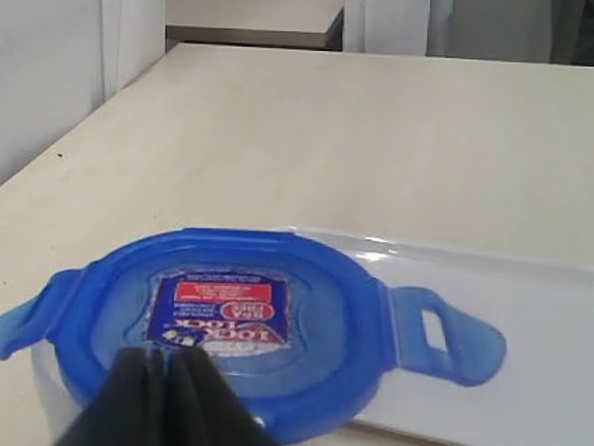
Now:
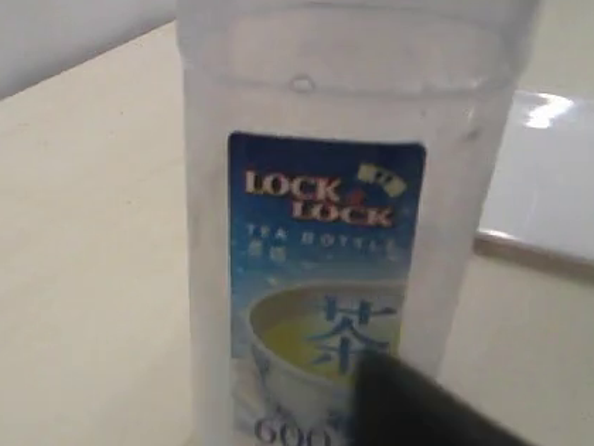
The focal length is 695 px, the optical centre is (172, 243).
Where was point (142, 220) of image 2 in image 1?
[39, 419]
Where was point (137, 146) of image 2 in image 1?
hidden
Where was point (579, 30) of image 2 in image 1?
[395, 143]
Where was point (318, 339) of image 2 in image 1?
out of view
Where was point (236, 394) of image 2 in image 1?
out of view
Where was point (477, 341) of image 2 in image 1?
out of view
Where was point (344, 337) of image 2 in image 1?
out of view
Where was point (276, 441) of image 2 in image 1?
out of view
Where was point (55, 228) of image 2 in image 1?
out of view
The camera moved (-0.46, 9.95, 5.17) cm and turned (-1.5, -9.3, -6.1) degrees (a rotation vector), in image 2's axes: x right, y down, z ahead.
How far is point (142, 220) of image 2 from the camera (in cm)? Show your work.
Match in image 1: (39, 419)
Lens distortion: small
Corrected for the turn = (39, 419) rotated by (1.5, 9.3, 6.1) degrees = (137, 388)
Parallax in y = 388 - 220 = 168 px
Pixels from centre = 388 - 243 = 145 px
Depth = (focal length · move down - pixels from centre · move ahead) / parallax = (695 · 9.95 - 145 · 5.17) / 168 = (6915.25 - 749.65) / 168 = 6165.6 / 168 = 36.7 cm
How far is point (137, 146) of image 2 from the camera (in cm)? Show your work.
Match in image 1: hidden, so can't triangulate
Estimated depth ≈ 45.0 cm
